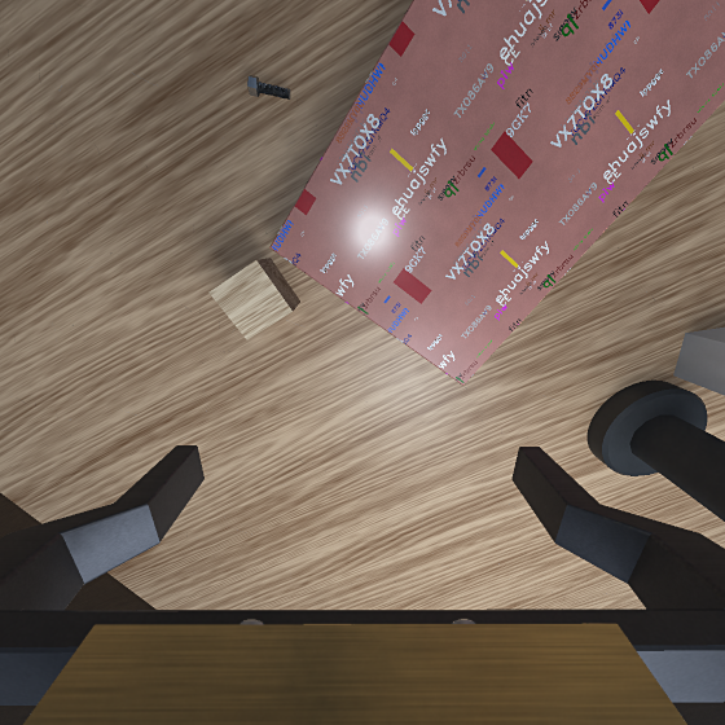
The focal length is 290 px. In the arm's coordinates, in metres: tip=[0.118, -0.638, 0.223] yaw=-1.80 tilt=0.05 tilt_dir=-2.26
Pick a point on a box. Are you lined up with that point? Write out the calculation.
Box: pixel (497, 158)
Going straight down, the gripper lands at: (351, 344)
Offset right in the image ≈ 0.081 m
Offset up in the image ≈ 0.118 m
Image right, in the arm's axes = (cos(yaw), sin(yaw)) = (cos(-1.80), sin(-1.80)) = (-0.227, -0.974)
Image up, in the arm's axes = (-sin(yaw), cos(yaw)) = (0.974, -0.227)
Move = offset right * image right + offset up * image up = 0.081 * (-0.227, -0.974) + 0.118 * (0.974, -0.227) = (0.097, -0.106) m
Goal = tip + move = (0.118, -0.638) + (0.097, -0.106) = (0.215, -0.744) m
Length of the move = sqrt(0.097^2 + (-0.106)^2) = 0.144 m
Lined up (within 0.02 m)? 0.144 >= 0.02, so no
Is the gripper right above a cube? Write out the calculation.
Cube: pixel (255, 297)
Going straight down, the gripper lands at: (351, 344)
Offset right in the image ≈ -0.058 m
Offset up in the image ≈ 0.042 m
Image right, in the arm's axes = (cos(yaw), sin(yaw)) = (cos(-1.80), sin(-1.80)) = (-0.227, -0.974)
Image up, in the arm's axes = (-sin(yaw), cos(yaw)) = (0.974, -0.227)
Move = offset right * image right + offset up * image up = -0.058 * (-0.227, -0.974) + 0.042 * (0.974, -0.227) = (0.054, 0.047) m
Goal = tip + move = (0.118, -0.638) + (0.054, 0.047) = (0.172, -0.591) m
Length of the move = sqrt(0.054^2 + 0.047^2) = 0.072 m
Lined up (within 0.02 m)? 0.072 >= 0.02, so no
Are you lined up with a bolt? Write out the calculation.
Bolt: pixel (266, 88)
Going straight down, the gripper lands at: (351, 344)
Offset right in the image ≈ -0.048 m
Offset up in the image ≈ 0.152 m
Image right, in the arm's axes = (cos(yaw), sin(yaw)) = (cos(-1.80), sin(-1.80)) = (-0.227, -0.974)
Image up, in the arm's axes = (-sin(yaw), cos(yaw)) = (0.974, -0.227)
Move = offset right * image right + offset up * image up = -0.048 * (-0.227, -0.974) + 0.152 * (0.974, -0.227) = (0.159, 0.012) m
Goal = tip + move = (0.118, -0.638) + (0.159, 0.012) = (0.277, -0.626) m
Length of the move = sqrt(0.159^2 + 0.012^2) = 0.159 m
Lined up (within 0.02 m)? 0.159 >= 0.02, so no
